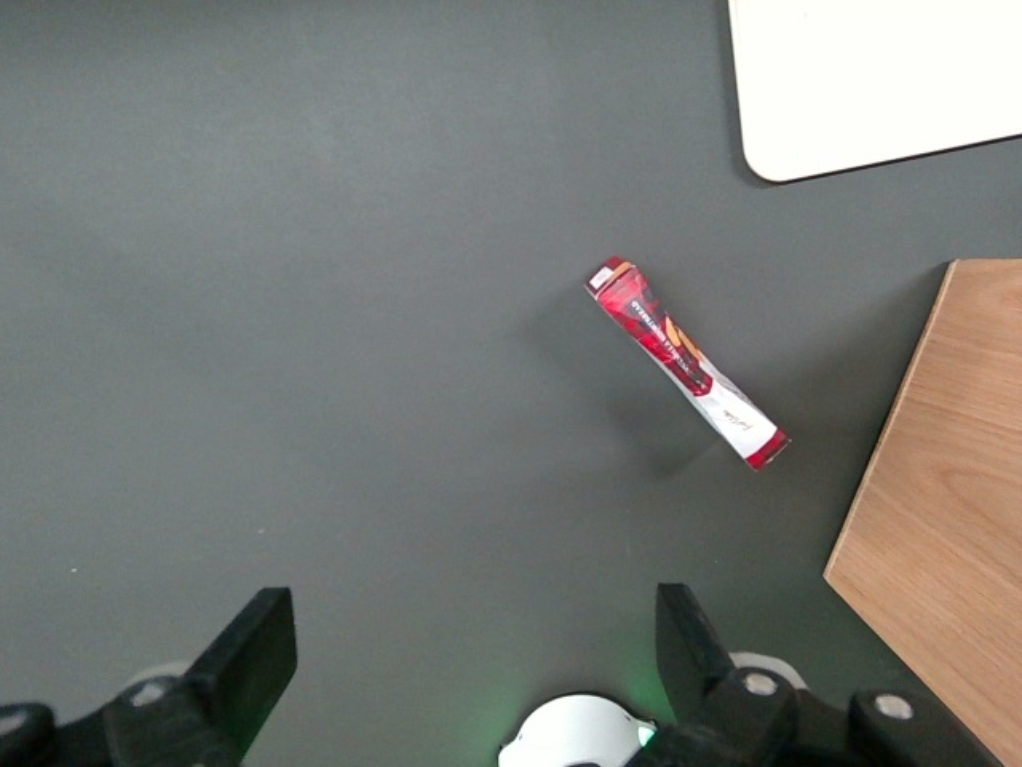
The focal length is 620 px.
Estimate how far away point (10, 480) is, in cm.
63.4
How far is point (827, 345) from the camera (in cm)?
61.0
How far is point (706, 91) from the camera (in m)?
0.550
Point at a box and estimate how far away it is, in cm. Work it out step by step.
Pixel: (689, 363)
Endpoints: (601, 267), (774, 455)
Apparent span = sqrt((774 - 601)**2 + (455 - 267)**2) = 255 px
True span ~ 21.9 cm
Distance from the camera = focal length * true span / apparent span = 620 * 21.9 / 255 = 53.2 cm
